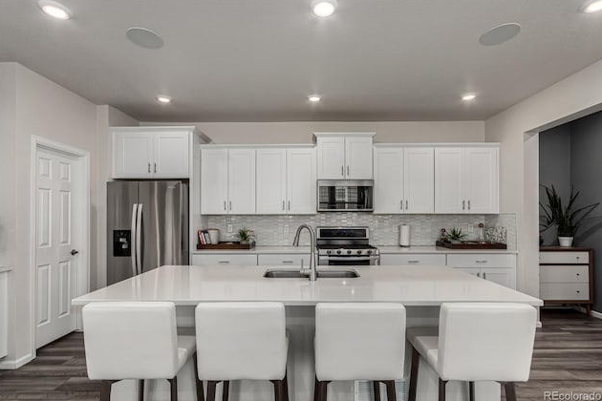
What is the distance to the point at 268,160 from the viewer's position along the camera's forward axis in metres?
4.85

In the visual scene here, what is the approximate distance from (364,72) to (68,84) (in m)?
2.97

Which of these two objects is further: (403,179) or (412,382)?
(403,179)

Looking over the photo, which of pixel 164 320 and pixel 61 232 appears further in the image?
pixel 61 232

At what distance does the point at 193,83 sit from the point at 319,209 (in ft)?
7.04

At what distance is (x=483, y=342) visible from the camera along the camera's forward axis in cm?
175

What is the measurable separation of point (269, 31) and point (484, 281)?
7.52 ft

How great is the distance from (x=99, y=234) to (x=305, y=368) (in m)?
3.29

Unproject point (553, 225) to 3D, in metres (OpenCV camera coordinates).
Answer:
(3.57, 0.36, 5.16)

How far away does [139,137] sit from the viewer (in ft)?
14.8

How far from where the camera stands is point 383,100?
13.9 ft

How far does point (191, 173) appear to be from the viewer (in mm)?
4497

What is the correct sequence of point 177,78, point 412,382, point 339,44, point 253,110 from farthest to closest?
point 253,110, point 177,78, point 339,44, point 412,382

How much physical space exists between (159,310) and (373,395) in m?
1.42

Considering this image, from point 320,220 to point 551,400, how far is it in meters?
3.21

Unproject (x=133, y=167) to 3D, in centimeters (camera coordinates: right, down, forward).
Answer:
(-207, -41, 450)

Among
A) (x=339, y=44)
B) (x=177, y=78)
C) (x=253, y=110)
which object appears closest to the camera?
(x=339, y=44)

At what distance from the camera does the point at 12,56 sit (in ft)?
9.95

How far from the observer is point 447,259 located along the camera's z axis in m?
4.50

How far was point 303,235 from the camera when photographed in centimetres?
515

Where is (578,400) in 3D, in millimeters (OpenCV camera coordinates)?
(1976, 1425, 2603)

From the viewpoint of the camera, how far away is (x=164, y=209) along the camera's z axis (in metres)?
4.23

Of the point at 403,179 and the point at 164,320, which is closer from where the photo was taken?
the point at 164,320
